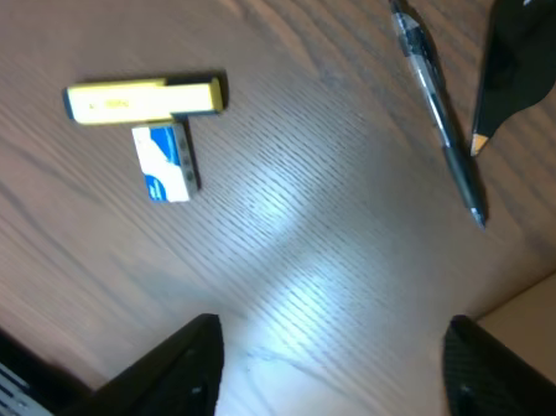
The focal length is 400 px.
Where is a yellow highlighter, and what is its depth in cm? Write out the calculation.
Pixel: (169, 99)
Edges: (142, 79), (144, 121)
Size in the image = √((144 − 142)² + (121 − 79)²) = 42 px
Actual size ≈ 2.7 cm
Distance = focal length × actual size / size in the image = 400 × 2.7 / 42 = 25.7 cm
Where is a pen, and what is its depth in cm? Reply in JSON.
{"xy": [414, 40], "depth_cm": 22.1}
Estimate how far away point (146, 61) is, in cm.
26.8
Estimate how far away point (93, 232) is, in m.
0.322
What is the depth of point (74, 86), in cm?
28.1
